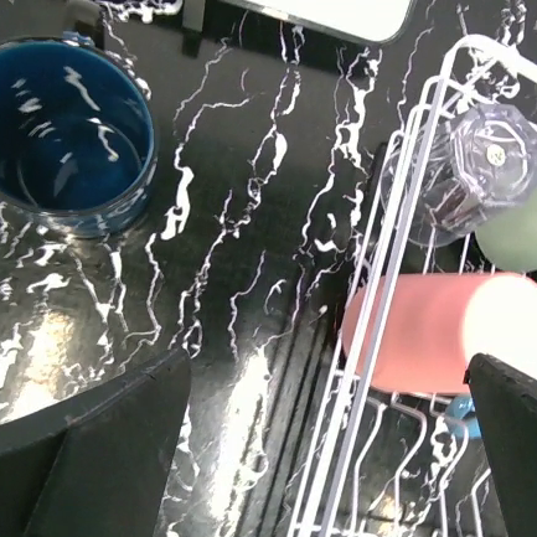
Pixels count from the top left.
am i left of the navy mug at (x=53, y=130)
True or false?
False
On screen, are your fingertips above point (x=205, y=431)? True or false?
True
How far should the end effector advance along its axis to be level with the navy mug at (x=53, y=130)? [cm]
18.7 cm
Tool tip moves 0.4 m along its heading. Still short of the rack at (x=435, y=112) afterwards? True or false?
False
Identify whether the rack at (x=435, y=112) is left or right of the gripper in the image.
Right
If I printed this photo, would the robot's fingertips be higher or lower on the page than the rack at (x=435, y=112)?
Lower
